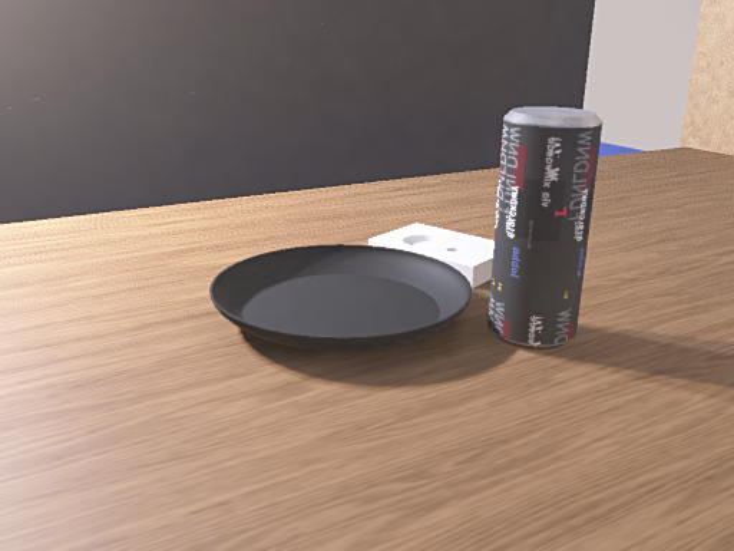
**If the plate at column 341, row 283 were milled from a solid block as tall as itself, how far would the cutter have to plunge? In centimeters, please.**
1.7 centimeters

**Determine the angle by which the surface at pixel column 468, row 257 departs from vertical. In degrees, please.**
88°

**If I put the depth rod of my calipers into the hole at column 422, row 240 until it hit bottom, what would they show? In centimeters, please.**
0.5 centimeters

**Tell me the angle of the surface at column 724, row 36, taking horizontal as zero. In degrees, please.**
90°

